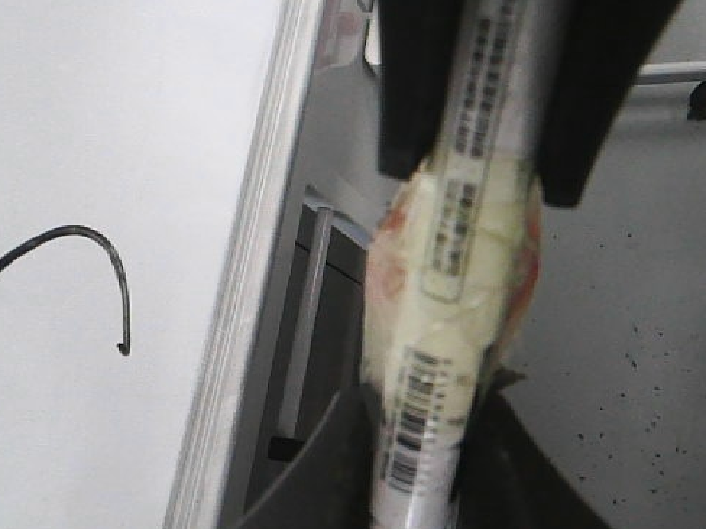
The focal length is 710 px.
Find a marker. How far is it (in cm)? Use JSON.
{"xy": [444, 282], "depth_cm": 9.9}
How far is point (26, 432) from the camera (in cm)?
24.4
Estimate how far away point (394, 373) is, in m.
0.106
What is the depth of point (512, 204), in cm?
9.5
